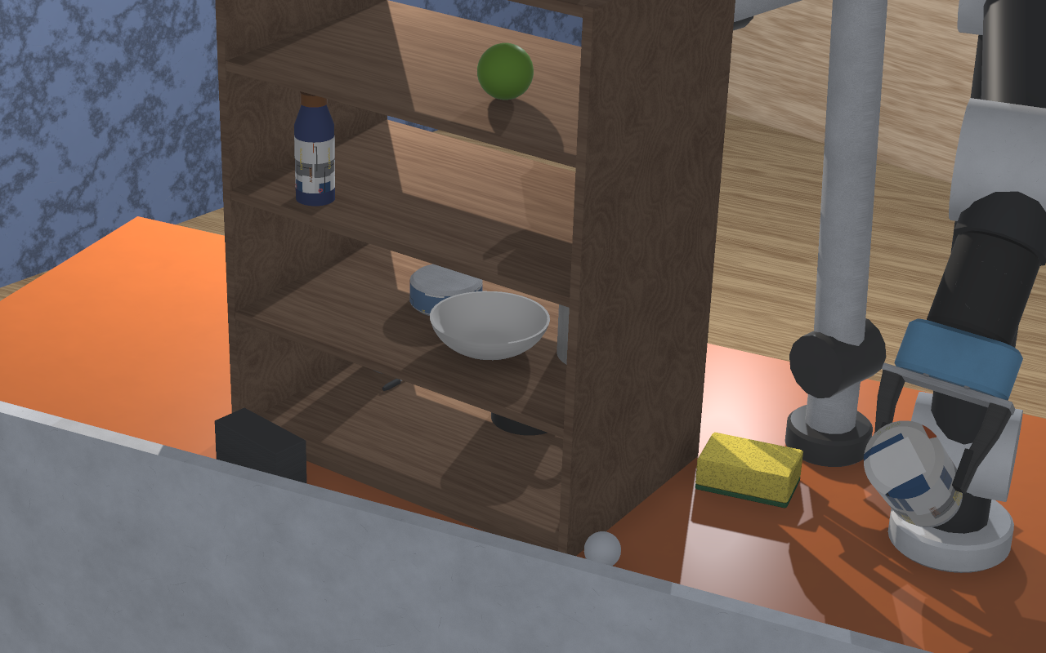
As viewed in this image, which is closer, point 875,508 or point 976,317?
point 976,317

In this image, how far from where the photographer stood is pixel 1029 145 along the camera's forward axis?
61.77 inches

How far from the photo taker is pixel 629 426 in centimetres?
216.6

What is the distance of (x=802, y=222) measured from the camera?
517.7 centimetres

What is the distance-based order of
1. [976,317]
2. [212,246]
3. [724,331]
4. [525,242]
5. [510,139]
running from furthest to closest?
[724,331] > [212,246] > [525,242] > [510,139] > [976,317]

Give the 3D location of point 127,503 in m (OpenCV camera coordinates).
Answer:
(-0.414, 0.185, 2.062)

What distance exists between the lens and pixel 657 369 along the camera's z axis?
7.169ft

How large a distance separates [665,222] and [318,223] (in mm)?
380

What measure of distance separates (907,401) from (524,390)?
0.60 meters

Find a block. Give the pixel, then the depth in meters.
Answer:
[260, 445], 2.222 meters

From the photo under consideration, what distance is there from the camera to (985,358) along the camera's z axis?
5.125 feet

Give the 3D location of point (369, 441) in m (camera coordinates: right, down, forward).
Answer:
(-0.181, 0.137, 2.329)

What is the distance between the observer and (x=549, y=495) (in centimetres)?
223.2

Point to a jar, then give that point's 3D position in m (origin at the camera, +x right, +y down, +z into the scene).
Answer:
(913,473), at (0.299, 0.113, 1.507)

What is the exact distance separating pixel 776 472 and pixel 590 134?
1.733 feet

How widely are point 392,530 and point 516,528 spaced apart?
0.891 ft

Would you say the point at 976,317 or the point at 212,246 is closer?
the point at 976,317

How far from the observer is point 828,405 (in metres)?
2.32

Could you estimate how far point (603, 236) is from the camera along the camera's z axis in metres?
1.99
